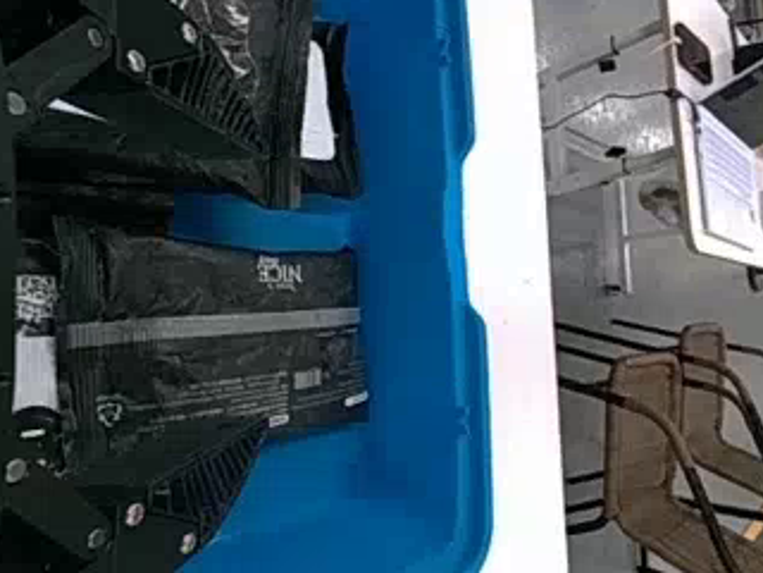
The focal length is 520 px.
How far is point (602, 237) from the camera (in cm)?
215.0
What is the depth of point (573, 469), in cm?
187.7
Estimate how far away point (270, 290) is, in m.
0.214
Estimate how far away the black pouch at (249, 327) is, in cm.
21.1
